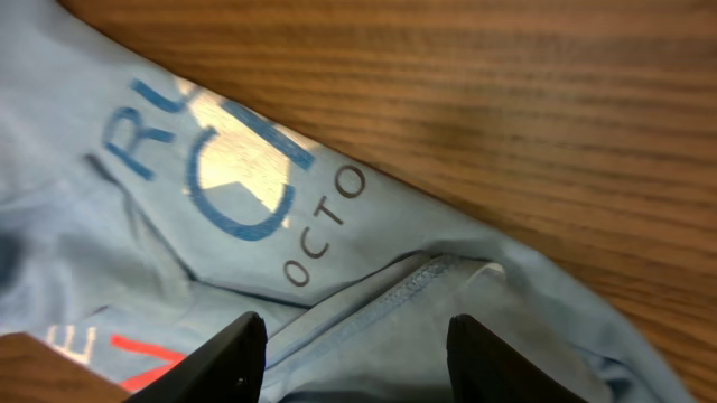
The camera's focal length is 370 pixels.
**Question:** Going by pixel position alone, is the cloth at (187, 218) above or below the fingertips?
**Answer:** The cloth at (187, 218) appears above the fingertips in the picture.

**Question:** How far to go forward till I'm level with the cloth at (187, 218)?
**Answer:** For the fingertips to be even with the cloth at (187, 218), the arm must advance 3.4 inches.

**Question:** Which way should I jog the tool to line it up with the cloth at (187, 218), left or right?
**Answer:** To center on the cloth at (187, 218), the arm must translate left.

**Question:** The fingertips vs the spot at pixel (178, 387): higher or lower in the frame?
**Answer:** The fingertips are higher in the frame.

